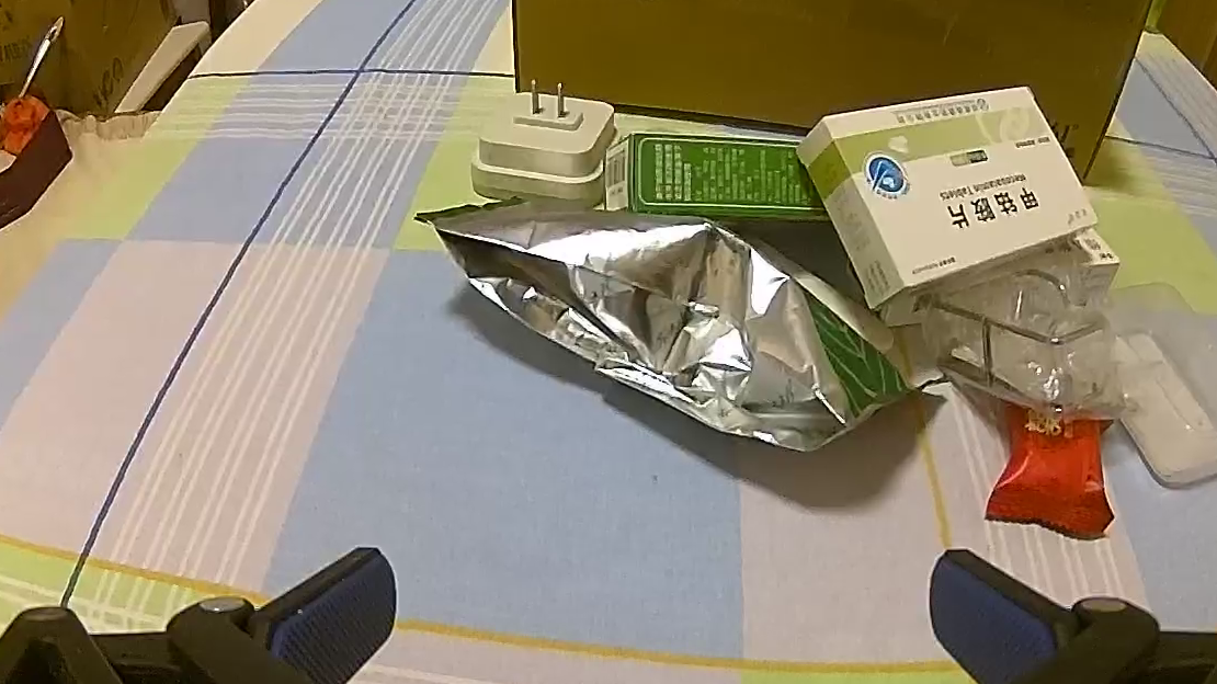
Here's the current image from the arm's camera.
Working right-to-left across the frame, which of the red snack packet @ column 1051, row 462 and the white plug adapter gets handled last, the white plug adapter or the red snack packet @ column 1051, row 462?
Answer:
the white plug adapter
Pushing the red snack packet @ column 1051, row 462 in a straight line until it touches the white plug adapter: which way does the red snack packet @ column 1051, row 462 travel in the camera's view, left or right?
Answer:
left
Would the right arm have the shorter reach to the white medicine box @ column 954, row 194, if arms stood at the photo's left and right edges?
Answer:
yes
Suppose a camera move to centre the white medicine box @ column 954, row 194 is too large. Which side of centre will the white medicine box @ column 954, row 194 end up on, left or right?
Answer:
left
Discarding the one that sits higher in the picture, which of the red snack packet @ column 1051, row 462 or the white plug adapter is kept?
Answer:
the red snack packet
